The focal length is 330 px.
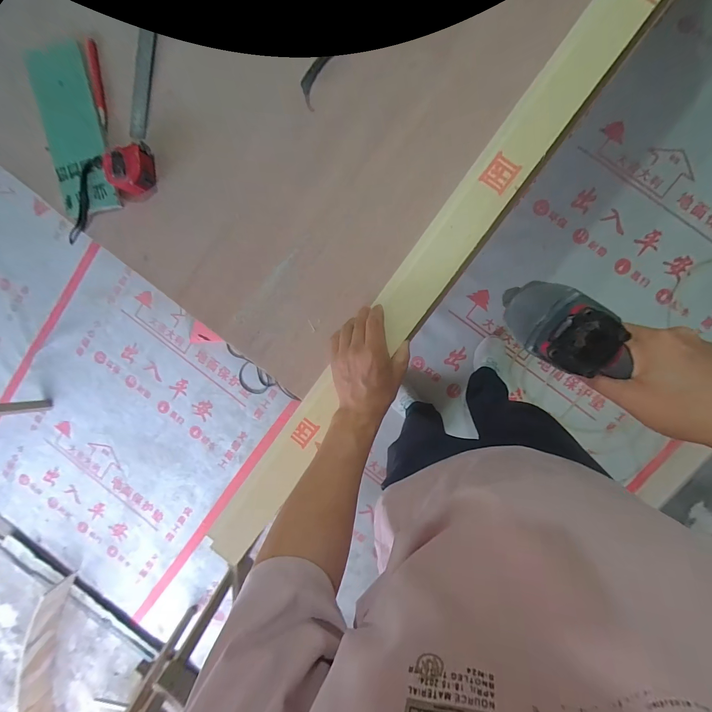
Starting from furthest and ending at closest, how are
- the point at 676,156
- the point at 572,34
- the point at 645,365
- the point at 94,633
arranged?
1. the point at 94,633
2. the point at 676,156
3. the point at 572,34
4. the point at 645,365

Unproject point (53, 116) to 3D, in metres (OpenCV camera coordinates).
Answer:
(-0.475, -0.377, 0.518)

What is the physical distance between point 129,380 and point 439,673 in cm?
159.1

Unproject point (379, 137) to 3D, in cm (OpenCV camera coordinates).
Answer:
(3.5, -31.7, 47.9)

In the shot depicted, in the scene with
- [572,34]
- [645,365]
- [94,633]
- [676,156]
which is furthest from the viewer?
[94,633]

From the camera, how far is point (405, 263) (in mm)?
455

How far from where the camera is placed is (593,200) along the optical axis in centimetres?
111.0

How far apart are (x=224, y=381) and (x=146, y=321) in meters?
0.45

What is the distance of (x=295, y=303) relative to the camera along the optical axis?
19.88 inches

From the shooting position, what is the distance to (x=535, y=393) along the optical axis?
119.6 centimetres

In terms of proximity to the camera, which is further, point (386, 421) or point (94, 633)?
point (94, 633)

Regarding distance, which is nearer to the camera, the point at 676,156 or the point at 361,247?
the point at 361,247

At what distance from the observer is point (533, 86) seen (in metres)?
0.42

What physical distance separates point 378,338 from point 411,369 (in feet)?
2.68

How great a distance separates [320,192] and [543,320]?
371 mm

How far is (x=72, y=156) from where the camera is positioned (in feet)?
1.71

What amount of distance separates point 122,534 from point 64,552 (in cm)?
27.7

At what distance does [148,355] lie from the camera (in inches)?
56.65

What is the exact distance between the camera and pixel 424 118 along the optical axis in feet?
1.57

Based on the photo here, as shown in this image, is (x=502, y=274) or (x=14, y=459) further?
(x=14, y=459)

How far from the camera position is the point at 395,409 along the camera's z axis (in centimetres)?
120.5

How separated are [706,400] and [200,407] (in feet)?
4.72

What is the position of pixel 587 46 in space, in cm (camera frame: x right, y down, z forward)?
(28.4, -38.0, 40.5)
